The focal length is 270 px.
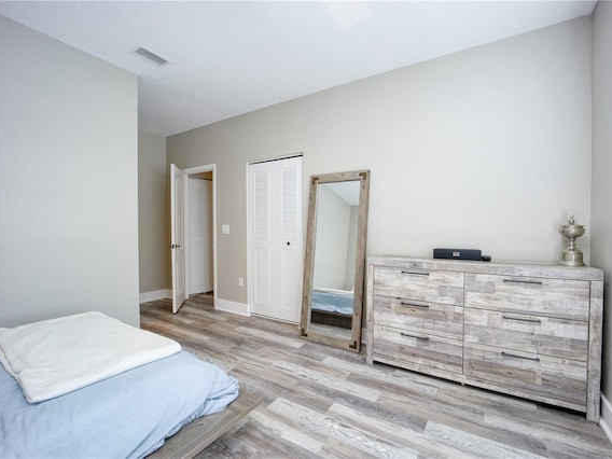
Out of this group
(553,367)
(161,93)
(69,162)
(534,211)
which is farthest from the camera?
(161,93)

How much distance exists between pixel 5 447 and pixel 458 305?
241 centimetres

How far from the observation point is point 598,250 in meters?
1.78

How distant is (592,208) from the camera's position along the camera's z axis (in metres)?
1.90

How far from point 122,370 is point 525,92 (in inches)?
128

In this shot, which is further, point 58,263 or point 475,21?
point 58,263

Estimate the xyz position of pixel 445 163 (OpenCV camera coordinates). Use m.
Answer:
(1.27, -0.60, 2.44)

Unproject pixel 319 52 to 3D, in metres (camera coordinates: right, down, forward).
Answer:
(0.13, -1.58, 2.45)

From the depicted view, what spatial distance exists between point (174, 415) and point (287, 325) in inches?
85.2

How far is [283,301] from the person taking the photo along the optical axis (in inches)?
139

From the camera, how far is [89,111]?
2591 mm

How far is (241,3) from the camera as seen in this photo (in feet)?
6.36

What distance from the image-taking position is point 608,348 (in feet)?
5.33

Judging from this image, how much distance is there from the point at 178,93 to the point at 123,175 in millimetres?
1191

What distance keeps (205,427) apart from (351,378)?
1191mm

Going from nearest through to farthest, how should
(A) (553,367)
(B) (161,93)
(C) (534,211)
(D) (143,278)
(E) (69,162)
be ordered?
(A) (553,367)
(C) (534,211)
(E) (69,162)
(B) (161,93)
(D) (143,278)

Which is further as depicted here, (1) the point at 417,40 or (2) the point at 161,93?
(2) the point at 161,93

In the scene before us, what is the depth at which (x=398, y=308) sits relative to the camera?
90.1 inches

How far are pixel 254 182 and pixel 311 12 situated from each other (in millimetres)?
2137

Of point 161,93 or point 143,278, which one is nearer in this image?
point 161,93

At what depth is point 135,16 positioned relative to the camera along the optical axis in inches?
82.6

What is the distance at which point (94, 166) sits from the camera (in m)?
2.63

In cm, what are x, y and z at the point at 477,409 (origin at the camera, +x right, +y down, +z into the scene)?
(114, 119, 177)
